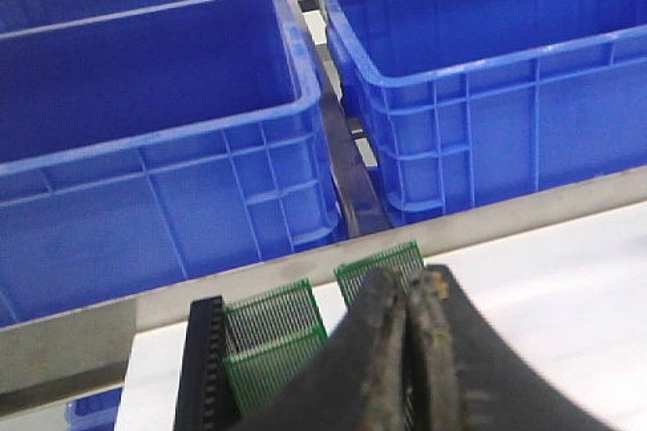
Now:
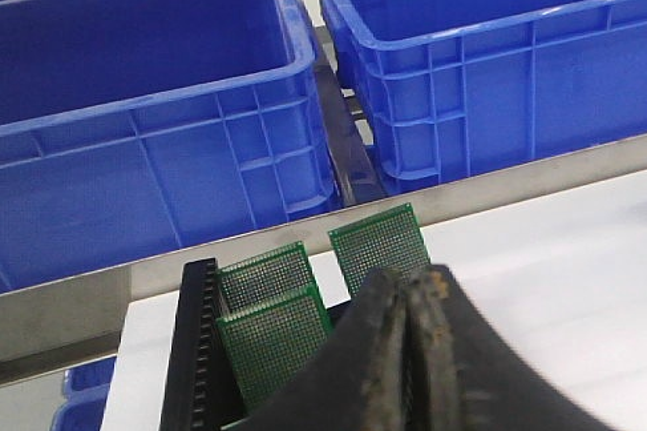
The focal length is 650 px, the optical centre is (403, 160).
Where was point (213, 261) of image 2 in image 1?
[219, 299]
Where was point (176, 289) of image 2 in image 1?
[182, 321]
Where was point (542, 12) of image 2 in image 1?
[545, 49]
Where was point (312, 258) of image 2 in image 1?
[317, 291]
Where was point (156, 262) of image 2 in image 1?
[162, 294]
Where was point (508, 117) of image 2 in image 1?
[512, 150]
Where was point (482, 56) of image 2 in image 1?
[487, 91]
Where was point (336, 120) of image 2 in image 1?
[341, 149]
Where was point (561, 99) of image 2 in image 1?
[564, 131]
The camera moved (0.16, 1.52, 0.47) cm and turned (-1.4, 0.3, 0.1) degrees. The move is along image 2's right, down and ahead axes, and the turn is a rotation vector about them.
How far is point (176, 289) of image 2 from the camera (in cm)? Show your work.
Same point in image 1: (182, 321)
Lens distortion: small
Without the rotation = (182, 321) rotated by (1.4, -0.3, -0.1) degrees = (180, 305)
Shift in y = 305 - 289 = 16 px
Pixels from centre = 305 - 160 = 145 px
Depth = (focal length * move down - pixels from centre * move ahead) / shift = (650 * 1.52 - 145 * 0.47) / 16 = (988 - 68.15) / 16 = 919.85 / 16 = 57.5 cm
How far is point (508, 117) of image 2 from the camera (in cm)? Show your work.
Same point in image 1: (512, 150)
Lens distortion: small
Without the rotation = (512, 150) rotated by (1.4, -0.3, -0.1) degrees = (509, 134)
Shift in y = 134 - 117 = 17 px
Pixels from centre = 134 - 160 = -26 px
Depth = (focal length * move down - pixels from centre * move ahead) / shift = (650 * 1.52 - (-26) * 0.47) / 17 = (988 - (-12.22)) / 17 = 1000.22 / 17 = 58.8 cm
